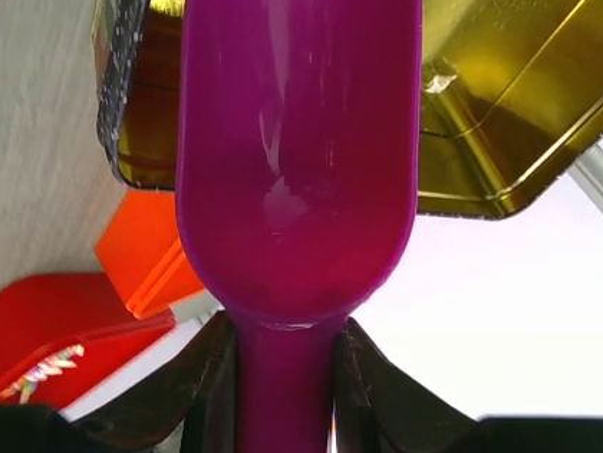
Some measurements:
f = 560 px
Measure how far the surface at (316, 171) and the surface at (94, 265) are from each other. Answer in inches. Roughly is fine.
15
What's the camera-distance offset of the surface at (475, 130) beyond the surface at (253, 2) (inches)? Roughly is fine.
5
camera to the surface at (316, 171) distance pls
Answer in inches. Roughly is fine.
5
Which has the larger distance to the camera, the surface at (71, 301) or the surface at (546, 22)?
surface at (71, 301)
